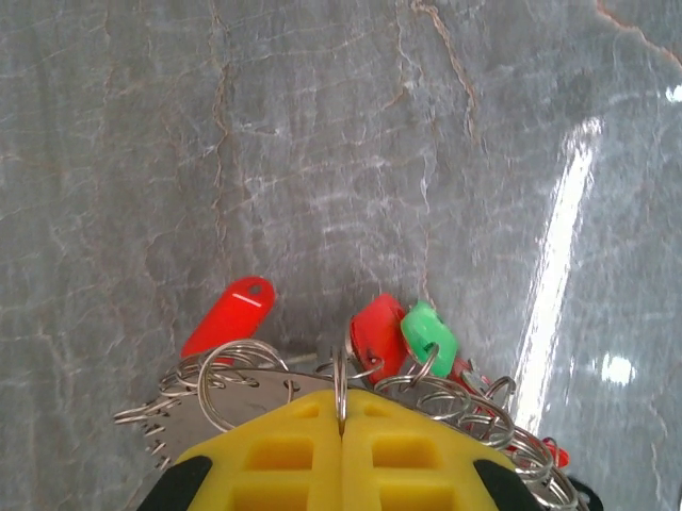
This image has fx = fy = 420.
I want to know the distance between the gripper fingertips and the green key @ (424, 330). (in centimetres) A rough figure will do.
Approx. 6 centimetres.
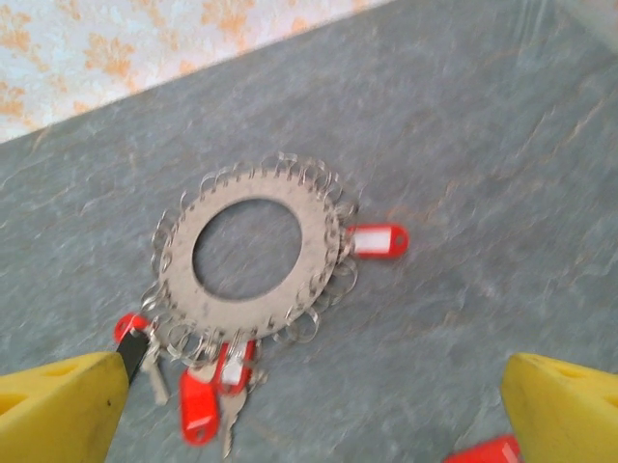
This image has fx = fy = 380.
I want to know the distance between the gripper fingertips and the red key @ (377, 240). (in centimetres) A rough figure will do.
Approx. 16 centimetres.
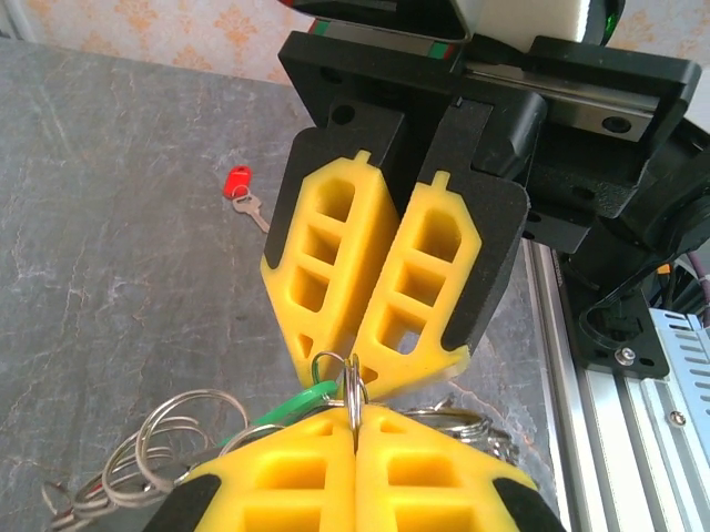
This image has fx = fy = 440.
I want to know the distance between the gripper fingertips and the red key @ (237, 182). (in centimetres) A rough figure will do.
Approx. 37 centimetres.
